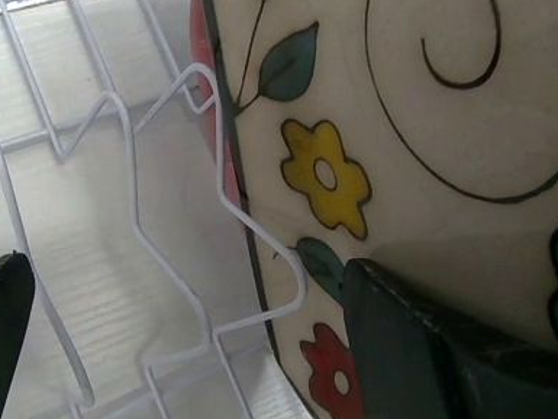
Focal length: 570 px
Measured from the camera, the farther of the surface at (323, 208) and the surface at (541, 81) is the surface at (323, 208).
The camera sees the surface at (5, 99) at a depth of 217 millimeters.
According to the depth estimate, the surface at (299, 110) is 138 millimeters from the camera.
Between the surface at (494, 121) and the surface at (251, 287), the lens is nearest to the surface at (494, 121).
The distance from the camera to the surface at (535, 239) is 94 millimeters.
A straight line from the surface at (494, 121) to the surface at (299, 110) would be 53 millimeters long.
